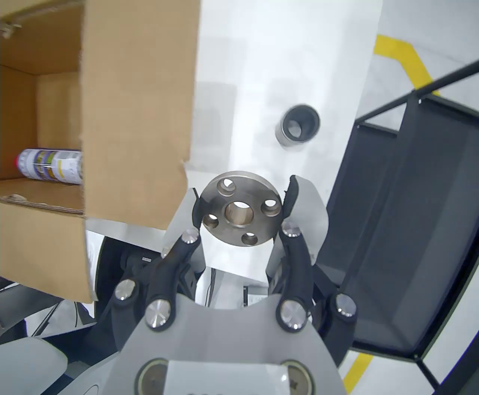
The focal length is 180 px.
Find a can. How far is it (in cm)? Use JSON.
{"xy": [50, 164], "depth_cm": 29.6}
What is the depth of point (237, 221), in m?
0.121
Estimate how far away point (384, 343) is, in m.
0.548
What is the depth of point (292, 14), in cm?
26.7
